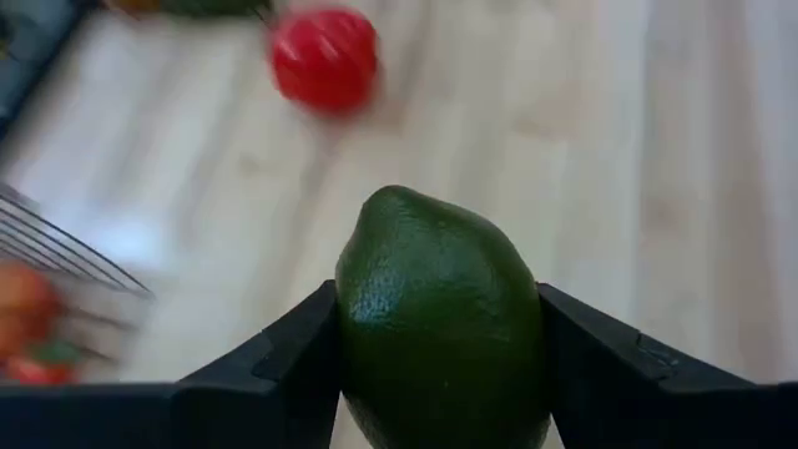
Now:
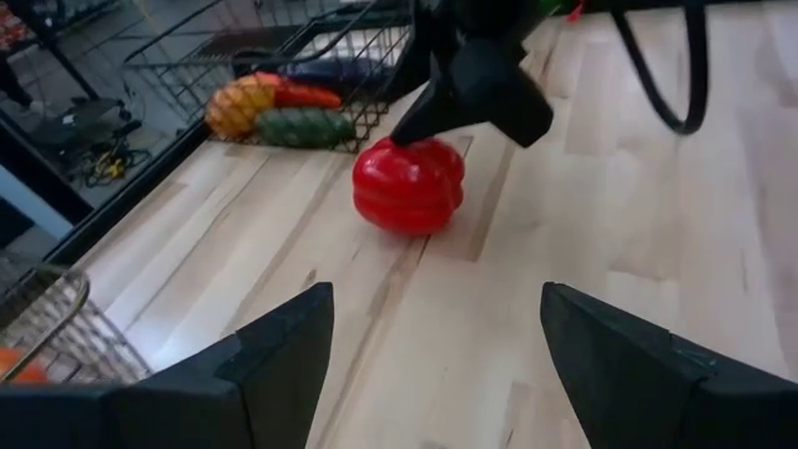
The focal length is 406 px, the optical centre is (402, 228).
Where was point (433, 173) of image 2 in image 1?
[344, 48]
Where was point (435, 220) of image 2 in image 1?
[353, 93]
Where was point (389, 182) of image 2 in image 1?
[301, 61]
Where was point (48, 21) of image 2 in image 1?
out of view
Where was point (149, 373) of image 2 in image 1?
[112, 264]
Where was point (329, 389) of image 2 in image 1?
[276, 258]
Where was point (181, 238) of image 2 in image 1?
[103, 133]
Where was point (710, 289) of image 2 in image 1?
[590, 142]
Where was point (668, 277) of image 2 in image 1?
[559, 133]
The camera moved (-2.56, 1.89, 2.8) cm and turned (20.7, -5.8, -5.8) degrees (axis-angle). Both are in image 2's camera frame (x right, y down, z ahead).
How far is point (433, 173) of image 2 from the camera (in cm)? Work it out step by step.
Same point in image 1: (344, 48)
Lens distortion: small
Corrected for the turn = (344, 48) rotated by (-20.7, 5.8, 5.8) degrees = (399, 203)
Disparity in x = 399 − 433 = -34 px
Pixels from centre = 399 − 402 = -3 px
Depth = (focal length × move right − pixels from centre × move ahead) ÷ disparity = (406 × (-2.56) − (-3) × 2.8) ÷ (-34) = (-1039.36 − (-8.4)) ÷ (-34) = -1030.96 ÷ (-34) = 30.3 cm
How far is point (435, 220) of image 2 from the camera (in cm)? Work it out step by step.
Same point in image 1: (353, 93)
Lens distortion: small
Corrected for the turn = (353, 93) rotated by (-20.7, 5.8, 5.8) degrees = (402, 243)
Disparity in x = 402 − 435 = -33 px
Pixels from centre = 402 − 402 = 0 px
Depth = (focal length × move right − pixels from centre × move ahead) ÷ disparity = (406 × (-2.56) − 0 × 2.8) ÷ (-33) = (-1039.36 − 0) ÷ (-33) = -1039.36 ÷ (-33) = 31.5 cm
